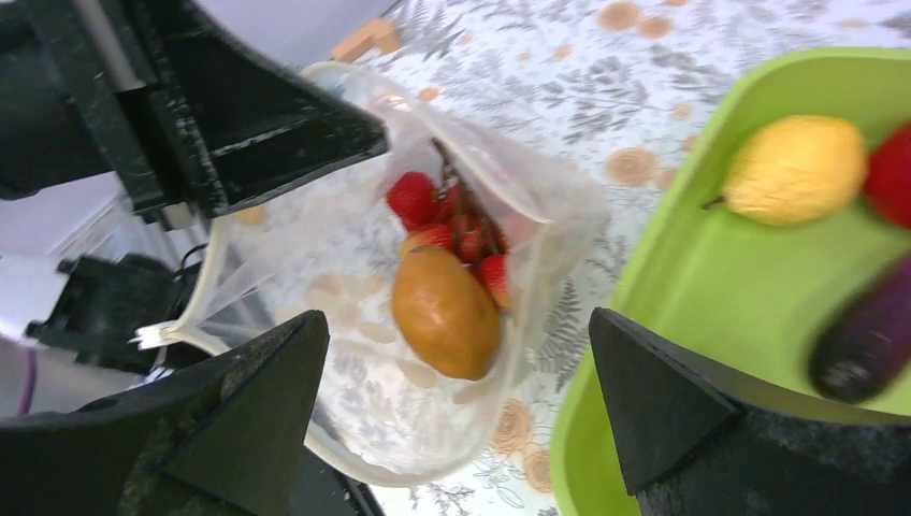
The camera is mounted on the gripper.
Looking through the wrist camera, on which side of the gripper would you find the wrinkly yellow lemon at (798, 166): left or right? right
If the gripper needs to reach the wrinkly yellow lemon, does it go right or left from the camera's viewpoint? right
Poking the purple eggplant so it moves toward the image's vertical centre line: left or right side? right
